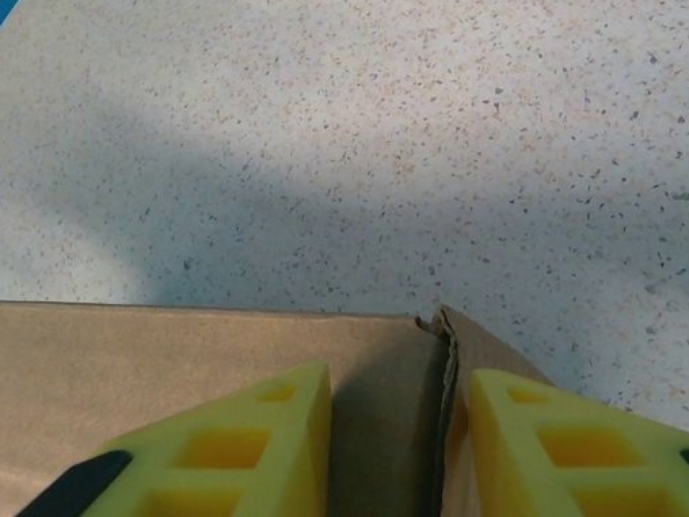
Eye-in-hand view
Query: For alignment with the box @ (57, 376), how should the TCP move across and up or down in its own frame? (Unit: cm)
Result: left 8.1 centimeters, down 2.0 centimeters
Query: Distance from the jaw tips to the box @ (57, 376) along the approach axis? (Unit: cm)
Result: about 2.4 centimeters
